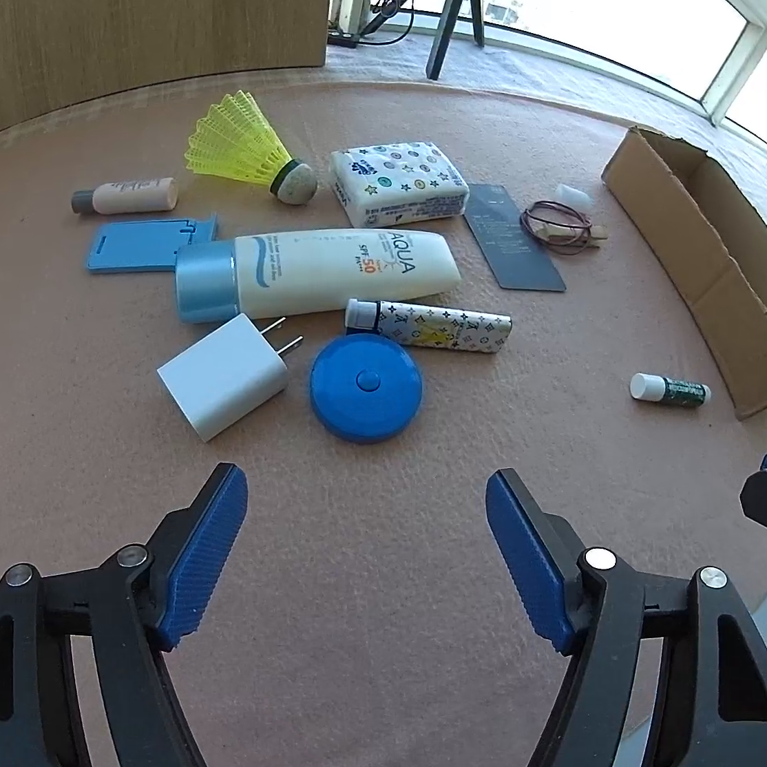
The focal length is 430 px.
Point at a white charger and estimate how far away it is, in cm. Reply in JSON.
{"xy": [226, 375], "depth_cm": 16.5}
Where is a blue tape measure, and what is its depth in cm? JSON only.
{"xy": [365, 390], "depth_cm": 18.3}
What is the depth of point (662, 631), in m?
0.054
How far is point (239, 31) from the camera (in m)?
0.296
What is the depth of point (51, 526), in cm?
14.1
